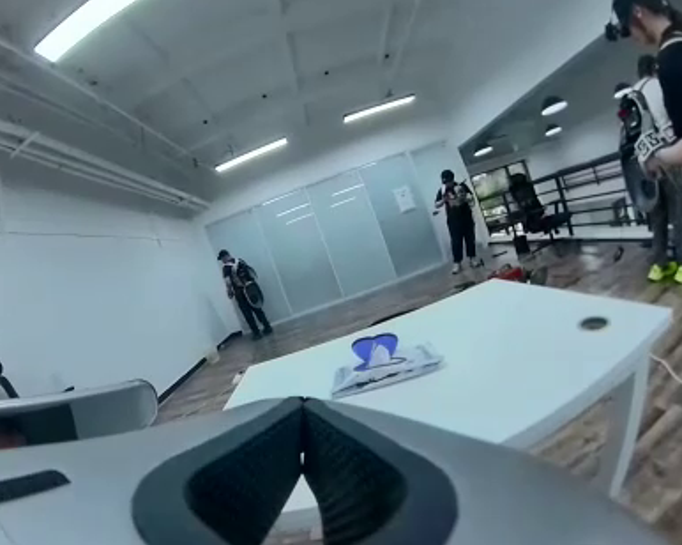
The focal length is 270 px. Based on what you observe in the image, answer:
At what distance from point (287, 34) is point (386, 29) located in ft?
4.66

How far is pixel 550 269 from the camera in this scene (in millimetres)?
2600

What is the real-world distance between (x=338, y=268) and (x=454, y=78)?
3.96 metres

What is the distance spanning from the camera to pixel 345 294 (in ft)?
16.54

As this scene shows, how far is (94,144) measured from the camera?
2.38m

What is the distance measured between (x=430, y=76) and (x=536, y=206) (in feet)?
10.40

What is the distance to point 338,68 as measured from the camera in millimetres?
3629

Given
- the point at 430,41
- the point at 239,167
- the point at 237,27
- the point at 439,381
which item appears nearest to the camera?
the point at 439,381

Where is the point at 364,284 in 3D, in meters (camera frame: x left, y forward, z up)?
(-0.451, 5.032, -0.215)

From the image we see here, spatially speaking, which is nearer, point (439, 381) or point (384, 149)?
point (439, 381)

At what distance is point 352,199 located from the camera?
4.93m

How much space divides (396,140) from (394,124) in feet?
1.10

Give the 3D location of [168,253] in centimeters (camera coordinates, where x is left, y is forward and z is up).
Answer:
(268.5, 365.5, 29.8)

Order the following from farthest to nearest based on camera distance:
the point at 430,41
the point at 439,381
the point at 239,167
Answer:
1. the point at 239,167
2. the point at 430,41
3. the point at 439,381

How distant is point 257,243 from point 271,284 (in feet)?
2.76

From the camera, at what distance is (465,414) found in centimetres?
34.5

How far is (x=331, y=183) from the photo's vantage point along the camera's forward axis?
192.92 inches

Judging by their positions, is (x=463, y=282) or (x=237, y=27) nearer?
(x=237, y=27)

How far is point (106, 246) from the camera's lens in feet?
8.04

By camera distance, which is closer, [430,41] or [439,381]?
[439,381]

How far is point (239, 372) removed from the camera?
289.9cm

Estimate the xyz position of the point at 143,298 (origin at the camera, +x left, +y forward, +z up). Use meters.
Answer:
(2.487, 2.838, -0.331)

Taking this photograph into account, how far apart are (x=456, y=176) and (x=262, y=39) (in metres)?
4.08
